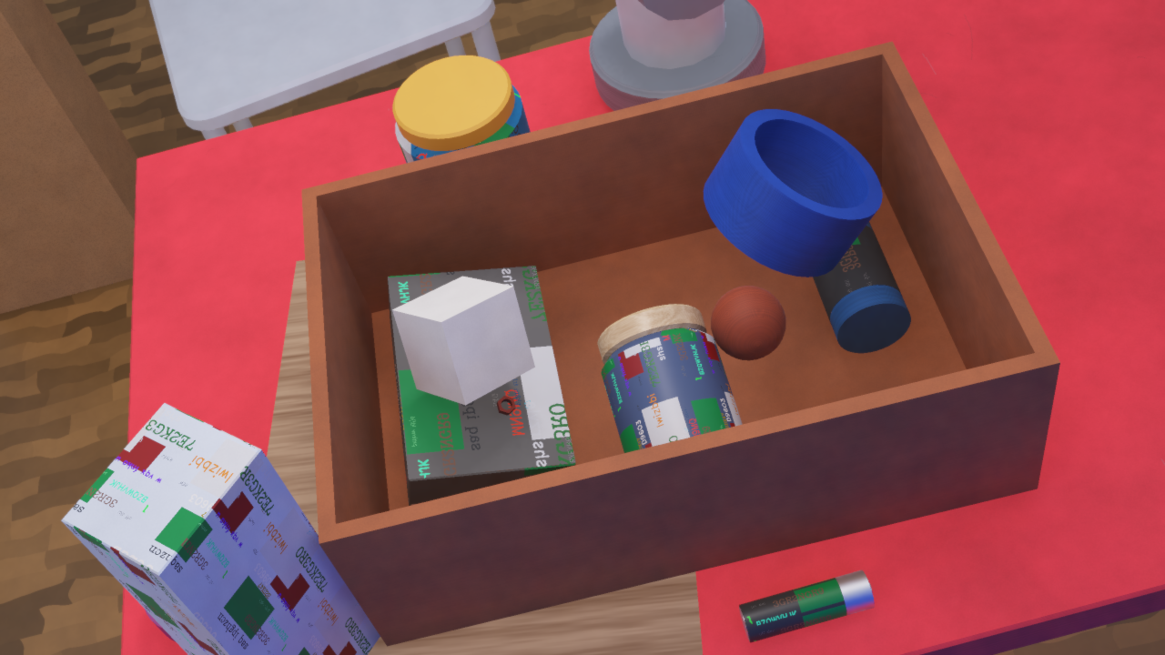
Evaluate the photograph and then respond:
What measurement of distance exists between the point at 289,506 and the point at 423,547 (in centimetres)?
7.6

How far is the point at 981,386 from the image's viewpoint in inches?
25.82

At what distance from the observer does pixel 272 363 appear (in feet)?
2.96

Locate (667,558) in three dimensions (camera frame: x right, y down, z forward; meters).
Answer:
(0.047, 0.128, 0.732)

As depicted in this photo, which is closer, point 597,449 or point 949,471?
point 949,471

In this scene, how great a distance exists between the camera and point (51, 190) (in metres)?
2.02

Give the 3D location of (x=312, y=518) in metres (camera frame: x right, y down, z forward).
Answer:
(-0.167, 0.119, 0.817)

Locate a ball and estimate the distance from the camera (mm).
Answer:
(748, 323), 732 mm

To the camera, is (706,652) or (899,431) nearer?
(899,431)

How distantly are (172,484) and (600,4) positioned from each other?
1964mm

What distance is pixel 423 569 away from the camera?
0.70 meters

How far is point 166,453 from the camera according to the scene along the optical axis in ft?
2.02

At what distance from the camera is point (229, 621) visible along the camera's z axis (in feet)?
2.07

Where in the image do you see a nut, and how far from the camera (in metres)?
[510,401], 0.776 metres

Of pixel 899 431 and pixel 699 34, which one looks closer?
pixel 899 431

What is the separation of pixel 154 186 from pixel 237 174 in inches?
2.69

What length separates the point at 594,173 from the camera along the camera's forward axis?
84.7 centimetres

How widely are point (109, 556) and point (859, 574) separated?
38.2cm

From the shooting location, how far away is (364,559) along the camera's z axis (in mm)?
680
